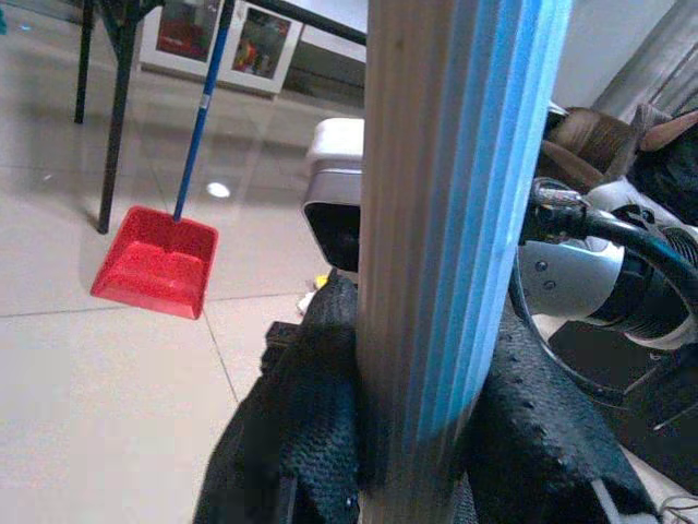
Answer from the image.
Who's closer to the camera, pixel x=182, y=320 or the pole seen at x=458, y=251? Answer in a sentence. In this photo, of pixel x=182, y=320 and the pole seen at x=458, y=251, the one closer to the camera is the pole seen at x=458, y=251.
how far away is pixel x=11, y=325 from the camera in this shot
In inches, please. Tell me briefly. The distance from the camera to pixel x=11, y=325 is 34.7 in.
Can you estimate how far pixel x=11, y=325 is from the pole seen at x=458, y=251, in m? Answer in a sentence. The real-world distance between the pole seen at x=458, y=251 and pixel x=11, y=325 is approximately 1.089 m.
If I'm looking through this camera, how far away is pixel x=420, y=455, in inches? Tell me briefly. Pixel x=420, y=455 is at a depth of 2.7 in.
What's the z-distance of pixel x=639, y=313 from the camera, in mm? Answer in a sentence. Relative to the camera, pixel x=639, y=313 sits at a depth of 233 mm.
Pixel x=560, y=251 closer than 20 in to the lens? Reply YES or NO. YES
